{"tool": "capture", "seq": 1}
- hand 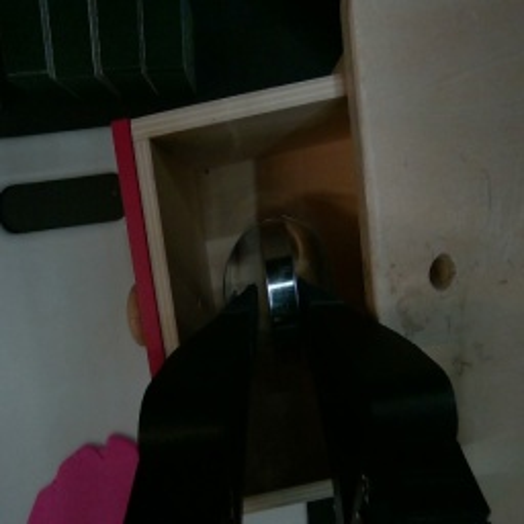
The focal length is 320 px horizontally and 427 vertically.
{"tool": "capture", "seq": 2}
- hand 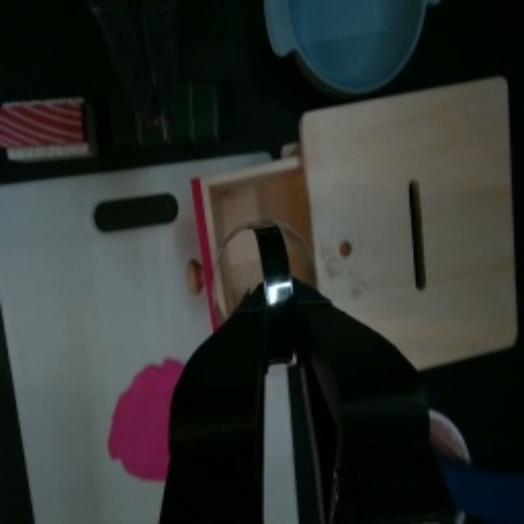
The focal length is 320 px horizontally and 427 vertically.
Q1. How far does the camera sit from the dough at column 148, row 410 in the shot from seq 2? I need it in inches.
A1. Approx. 12.9 inches

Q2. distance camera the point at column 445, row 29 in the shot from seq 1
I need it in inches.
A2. Approx. 3.7 inches

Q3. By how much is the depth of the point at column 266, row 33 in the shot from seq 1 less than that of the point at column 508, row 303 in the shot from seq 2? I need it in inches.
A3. 1.5 inches

